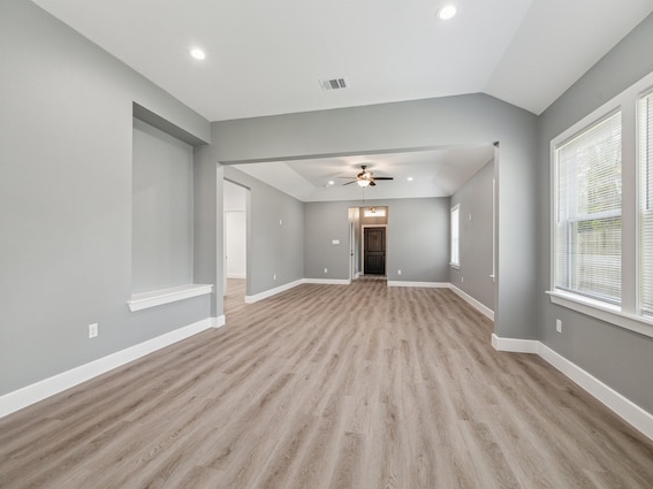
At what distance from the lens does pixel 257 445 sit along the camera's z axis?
1.64m

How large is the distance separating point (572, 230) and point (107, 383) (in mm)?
4431

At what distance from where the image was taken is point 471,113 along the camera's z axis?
10.6 ft

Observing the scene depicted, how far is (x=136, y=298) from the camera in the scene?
3.02 metres

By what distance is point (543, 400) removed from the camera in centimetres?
214

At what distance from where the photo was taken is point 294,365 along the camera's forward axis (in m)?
2.75

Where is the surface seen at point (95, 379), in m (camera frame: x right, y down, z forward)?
(-2.06, 1.20, 2.46)

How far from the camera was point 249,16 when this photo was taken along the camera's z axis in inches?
86.4

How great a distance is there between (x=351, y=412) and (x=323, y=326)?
84.9 inches

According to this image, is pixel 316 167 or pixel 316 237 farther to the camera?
pixel 316 237

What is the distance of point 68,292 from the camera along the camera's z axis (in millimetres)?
2302

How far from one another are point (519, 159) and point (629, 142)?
4.19ft

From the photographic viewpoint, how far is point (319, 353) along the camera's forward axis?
306cm

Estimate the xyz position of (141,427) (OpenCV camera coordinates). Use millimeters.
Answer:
(-1213, 1197, 1811)

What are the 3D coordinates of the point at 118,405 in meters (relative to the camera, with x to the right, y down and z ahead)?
(-1.56, 1.21, 2.08)

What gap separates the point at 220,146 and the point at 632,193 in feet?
14.0

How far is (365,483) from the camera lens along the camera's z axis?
4.50 ft

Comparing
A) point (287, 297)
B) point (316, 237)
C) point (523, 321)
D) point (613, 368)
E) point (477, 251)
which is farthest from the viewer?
point (316, 237)

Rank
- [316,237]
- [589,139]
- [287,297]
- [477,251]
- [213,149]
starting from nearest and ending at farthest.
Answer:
[589,139]
[213,149]
[477,251]
[287,297]
[316,237]

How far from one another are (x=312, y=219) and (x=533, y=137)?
642cm

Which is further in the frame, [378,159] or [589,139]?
[378,159]

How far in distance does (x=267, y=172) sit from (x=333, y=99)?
2.99 meters

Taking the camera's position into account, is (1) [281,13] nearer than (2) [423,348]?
Yes
